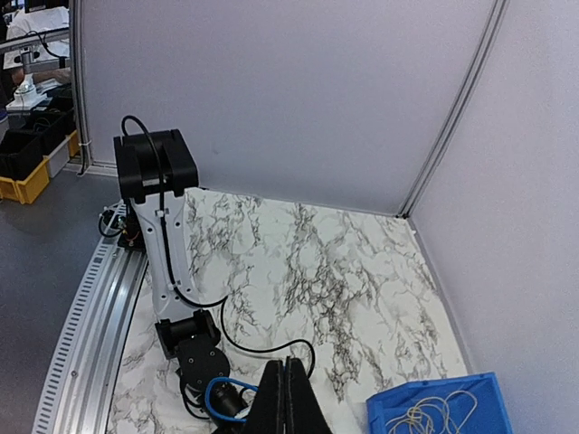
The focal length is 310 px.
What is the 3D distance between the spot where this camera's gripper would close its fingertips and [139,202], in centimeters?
28.1

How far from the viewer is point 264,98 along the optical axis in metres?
0.752

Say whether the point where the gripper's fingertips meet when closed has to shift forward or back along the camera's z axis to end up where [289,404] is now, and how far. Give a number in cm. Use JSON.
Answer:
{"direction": "back", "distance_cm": 2.2}

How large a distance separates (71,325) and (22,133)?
55.0cm

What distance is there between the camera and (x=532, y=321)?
44.5 centimetres

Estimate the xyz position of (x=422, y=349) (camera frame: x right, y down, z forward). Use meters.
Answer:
(0.301, 0.290, 0.586)

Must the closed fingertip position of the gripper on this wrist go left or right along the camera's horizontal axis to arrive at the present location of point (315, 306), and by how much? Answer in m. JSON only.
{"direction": "right", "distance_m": 0.068}

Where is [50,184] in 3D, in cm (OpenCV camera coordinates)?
(-65.8, -8.6, 71.6)

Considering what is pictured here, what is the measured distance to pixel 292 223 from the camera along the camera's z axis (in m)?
0.810

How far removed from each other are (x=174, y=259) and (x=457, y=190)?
730mm

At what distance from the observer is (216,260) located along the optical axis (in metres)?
0.663

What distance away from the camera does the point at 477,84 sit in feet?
2.241

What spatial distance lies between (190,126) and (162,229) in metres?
0.531

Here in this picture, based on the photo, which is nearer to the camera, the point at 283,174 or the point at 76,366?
the point at 76,366

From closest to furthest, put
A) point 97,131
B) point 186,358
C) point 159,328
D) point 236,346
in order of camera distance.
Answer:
point 186,358
point 159,328
point 236,346
point 97,131

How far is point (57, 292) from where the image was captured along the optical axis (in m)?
0.501

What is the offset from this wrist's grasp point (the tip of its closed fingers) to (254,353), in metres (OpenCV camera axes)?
(-0.050, 0.194, 0.427)

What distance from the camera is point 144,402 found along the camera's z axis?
40.2cm

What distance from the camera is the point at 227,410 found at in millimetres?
354

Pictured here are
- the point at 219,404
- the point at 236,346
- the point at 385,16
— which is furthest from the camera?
the point at 385,16

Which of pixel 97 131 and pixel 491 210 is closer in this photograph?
pixel 491 210

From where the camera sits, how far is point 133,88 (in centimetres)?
70.8

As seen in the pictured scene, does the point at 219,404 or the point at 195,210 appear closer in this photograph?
the point at 219,404

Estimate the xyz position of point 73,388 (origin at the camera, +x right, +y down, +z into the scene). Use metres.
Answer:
(-0.343, 0.285, 0.380)

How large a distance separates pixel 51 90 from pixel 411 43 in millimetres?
1380

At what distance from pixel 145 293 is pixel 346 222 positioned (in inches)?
22.01

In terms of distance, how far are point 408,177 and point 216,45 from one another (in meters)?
0.678
